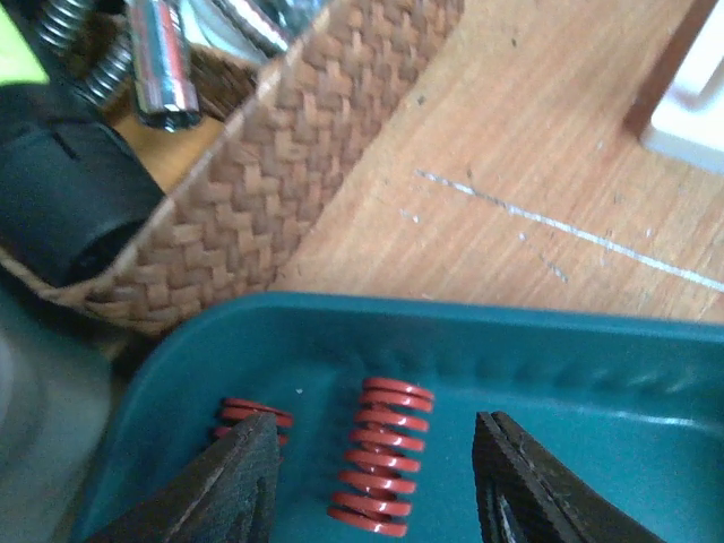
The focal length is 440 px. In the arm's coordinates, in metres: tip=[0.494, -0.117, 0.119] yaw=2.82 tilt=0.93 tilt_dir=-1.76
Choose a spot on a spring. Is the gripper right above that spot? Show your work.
Spring: at (370, 509)
Spot straight below the gripper: (411, 460)
Gap right in the picture ≈ -0.015 m
Gap up in the picture ≈ -0.016 m
Picture right, in the arm's axes = (cos(yaw), sin(yaw)) = (cos(2.82), sin(2.82)) = (-0.949, 0.316)
Picture up, in the arm's axes = (-sin(yaw), cos(yaw)) = (-0.316, -0.949)
Move = gap right · picture right + gap up · picture up = -0.015 · (-0.949, 0.316) + (-0.016) · (-0.316, -0.949) = (0.019, 0.010) m
New position = tip + move = (0.494, -0.117) + (0.019, 0.010) = (0.513, -0.107) m
Distance to move = √(0.019² + 0.010²) = 0.021 m
Lined up (within 0.02 m)? 0.021 ≥ 0.02, so no
